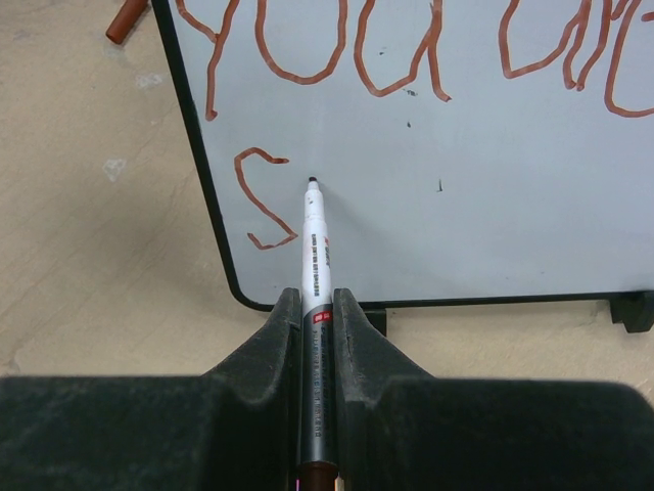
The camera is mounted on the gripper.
range to the surface at x=53, y=203 - 301 mm
range to the surface at x=259, y=286 - 252 mm
range to the surface at x=147, y=175 - 305 mm
